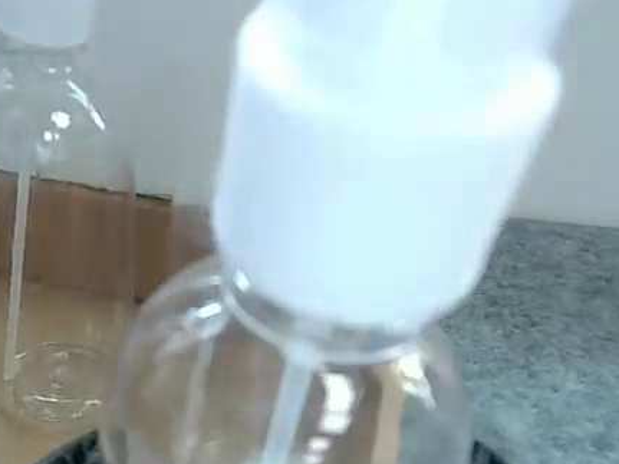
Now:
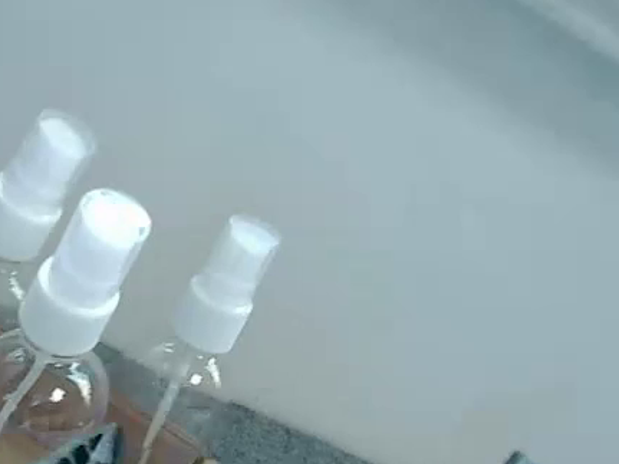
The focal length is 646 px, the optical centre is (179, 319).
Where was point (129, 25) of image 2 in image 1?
out of view
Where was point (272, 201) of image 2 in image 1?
out of view
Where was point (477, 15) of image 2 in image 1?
out of view
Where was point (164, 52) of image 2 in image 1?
out of view
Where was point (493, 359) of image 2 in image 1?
out of view
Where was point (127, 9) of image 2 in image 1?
out of view
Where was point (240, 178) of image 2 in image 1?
out of view
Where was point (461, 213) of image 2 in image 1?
out of view
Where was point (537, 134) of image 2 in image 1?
out of view
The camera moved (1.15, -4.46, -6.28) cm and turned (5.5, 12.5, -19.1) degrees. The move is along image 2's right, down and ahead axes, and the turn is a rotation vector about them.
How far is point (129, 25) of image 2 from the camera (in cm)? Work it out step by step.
In image 1: out of view, so can't triangulate
Depth by eye ≈ 29.4 cm
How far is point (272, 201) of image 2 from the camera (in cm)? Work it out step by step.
In image 1: out of view, so can't triangulate
Depth by eye ≈ 32.9 cm
